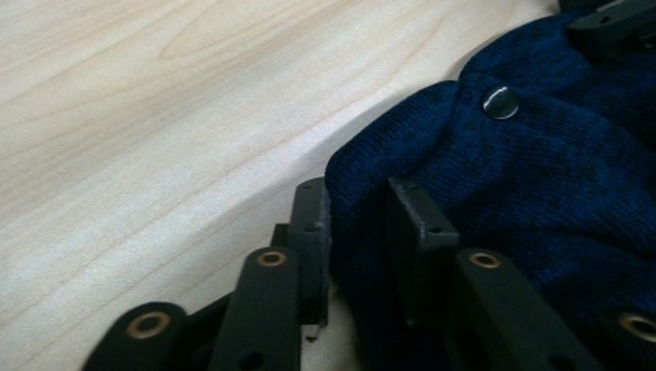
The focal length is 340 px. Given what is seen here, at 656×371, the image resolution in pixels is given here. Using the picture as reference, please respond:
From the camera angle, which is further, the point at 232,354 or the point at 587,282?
the point at 587,282

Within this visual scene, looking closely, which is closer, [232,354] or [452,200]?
[232,354]

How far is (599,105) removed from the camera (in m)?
0.102

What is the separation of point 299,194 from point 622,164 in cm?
9.0

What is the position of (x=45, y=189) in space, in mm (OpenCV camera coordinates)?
(-88, 1, 104)

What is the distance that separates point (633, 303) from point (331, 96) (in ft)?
0.337

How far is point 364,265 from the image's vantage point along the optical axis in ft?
0.293

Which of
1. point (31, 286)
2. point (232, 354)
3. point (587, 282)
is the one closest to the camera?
point (232, 354)

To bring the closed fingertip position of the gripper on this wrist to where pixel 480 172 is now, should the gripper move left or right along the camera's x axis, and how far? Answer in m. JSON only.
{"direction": "right", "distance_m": 0.033}

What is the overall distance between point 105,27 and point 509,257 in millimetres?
152

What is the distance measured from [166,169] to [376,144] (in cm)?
7.0

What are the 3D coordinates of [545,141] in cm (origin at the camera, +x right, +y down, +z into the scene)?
(6.3, -1.2, 9.5)

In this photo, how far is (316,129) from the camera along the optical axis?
0.403ft

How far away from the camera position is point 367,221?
0.302 ft

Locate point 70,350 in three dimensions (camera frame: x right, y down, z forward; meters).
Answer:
(-0.072, 0.047, 0.094)

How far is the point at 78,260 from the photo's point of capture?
0.100 m

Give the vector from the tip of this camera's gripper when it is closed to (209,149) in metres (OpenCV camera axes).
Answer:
(-0.051, -0.019, 0.002)

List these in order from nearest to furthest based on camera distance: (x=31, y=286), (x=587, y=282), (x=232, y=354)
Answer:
(x=232, y=354) < (x=587, y=282) < (x=31, y=286)

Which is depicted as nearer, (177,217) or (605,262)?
(605,262)

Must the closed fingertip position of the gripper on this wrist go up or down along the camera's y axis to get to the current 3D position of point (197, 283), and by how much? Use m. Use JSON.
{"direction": "down", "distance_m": 0.024}

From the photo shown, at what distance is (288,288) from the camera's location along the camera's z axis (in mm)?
61

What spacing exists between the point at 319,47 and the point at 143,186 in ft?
0.271

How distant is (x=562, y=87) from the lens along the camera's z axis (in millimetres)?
113

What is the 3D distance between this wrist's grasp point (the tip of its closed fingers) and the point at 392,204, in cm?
2.6

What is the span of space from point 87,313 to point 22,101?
2.87 inches

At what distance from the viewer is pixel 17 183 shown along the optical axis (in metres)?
0.103

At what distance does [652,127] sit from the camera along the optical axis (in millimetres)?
98
